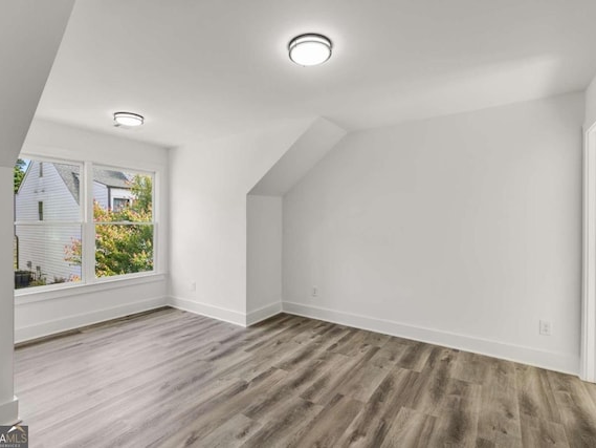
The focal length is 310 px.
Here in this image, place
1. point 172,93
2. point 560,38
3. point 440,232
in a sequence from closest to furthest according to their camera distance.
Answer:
point 560,38, point 172,93, point 440,232

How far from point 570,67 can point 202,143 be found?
397 cm

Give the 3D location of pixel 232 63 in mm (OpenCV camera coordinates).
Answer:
(-473, -1145, 2224)

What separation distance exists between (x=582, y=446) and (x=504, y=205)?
75.9 inches

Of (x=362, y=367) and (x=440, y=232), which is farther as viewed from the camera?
(x=440, y=232)

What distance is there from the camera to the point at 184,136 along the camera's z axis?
4191mm

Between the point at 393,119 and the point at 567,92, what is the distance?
1.48 m

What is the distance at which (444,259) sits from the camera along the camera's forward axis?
10.9 feet

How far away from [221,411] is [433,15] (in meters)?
2.79

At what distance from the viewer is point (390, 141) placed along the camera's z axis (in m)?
3.63

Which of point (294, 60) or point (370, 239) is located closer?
point (294, 60)

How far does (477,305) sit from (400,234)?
1.04 meters

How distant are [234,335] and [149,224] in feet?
7.28

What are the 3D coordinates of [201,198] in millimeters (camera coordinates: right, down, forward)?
(-1371, -357, 4418)

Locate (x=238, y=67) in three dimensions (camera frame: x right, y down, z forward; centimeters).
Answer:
(-44, -115, 229)

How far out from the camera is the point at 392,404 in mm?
2281

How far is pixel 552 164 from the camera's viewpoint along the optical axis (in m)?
2.81

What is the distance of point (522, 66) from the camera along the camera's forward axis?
2.27 m

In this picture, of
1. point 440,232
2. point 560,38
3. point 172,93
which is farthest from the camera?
point 440,232

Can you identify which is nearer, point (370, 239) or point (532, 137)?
point (532, 137)

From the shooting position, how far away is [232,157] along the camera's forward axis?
13.5 ft

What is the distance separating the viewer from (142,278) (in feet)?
14.7

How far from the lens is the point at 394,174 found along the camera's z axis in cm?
361
